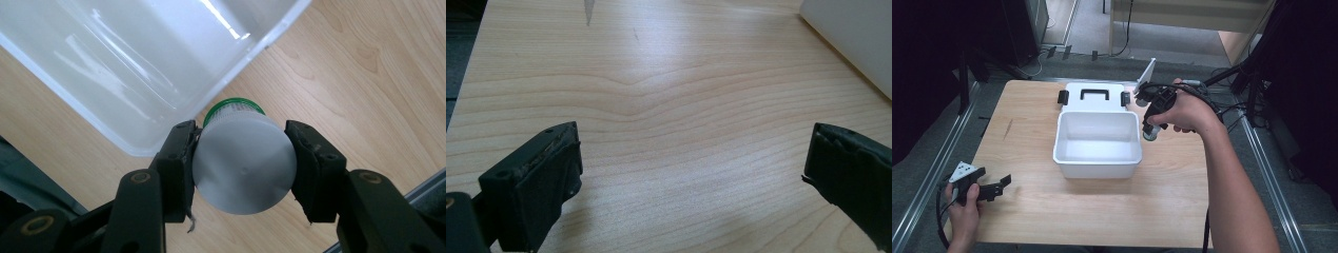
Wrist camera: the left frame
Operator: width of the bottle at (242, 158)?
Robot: Approximately 1.5 inches.
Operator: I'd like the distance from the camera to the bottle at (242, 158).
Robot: Approximately 3.3 inches.
